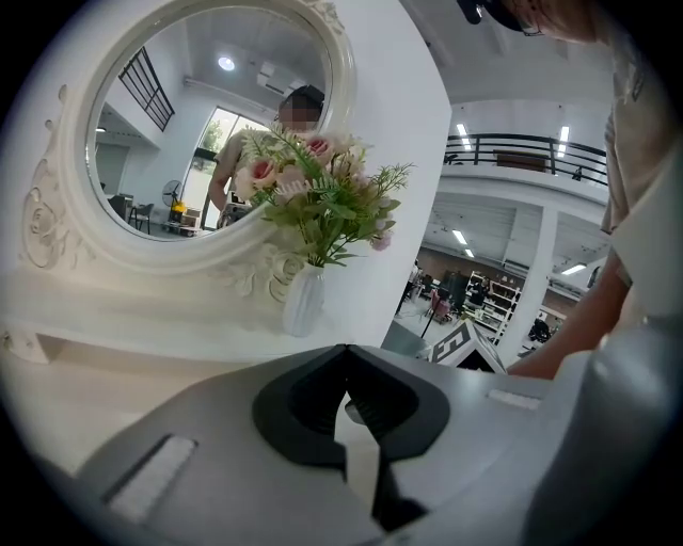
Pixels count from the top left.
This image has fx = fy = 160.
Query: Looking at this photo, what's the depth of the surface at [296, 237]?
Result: 11.1 inches
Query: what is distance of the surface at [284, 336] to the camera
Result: 10.0 inches
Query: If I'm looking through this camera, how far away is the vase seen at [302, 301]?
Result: 9.4 inches
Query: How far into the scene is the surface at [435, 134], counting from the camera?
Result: 21.9 inches
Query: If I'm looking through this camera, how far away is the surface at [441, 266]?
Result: 178.9 inches
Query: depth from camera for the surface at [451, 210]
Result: 114.6 inches
